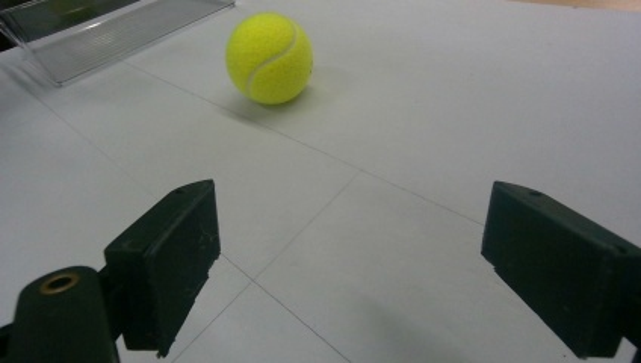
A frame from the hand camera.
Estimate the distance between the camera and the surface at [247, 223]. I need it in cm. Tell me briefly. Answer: Somewhere near 19.1 cm.
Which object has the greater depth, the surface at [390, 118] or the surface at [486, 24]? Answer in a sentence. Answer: The surface at [486, 24] sits farther back.
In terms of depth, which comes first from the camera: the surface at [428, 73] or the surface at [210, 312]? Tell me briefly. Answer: Closer: the surface at [210, 312]
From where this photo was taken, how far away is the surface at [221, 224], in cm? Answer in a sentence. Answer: I'd estimate 19.2 cm.
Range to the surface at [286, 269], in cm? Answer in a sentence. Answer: I'd estimate 16.6 cm.
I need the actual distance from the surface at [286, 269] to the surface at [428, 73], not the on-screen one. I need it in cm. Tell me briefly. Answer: Estimated: 20.7 cm.
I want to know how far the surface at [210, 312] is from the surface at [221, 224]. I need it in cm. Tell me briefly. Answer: Around 5.3 cm, point to point.
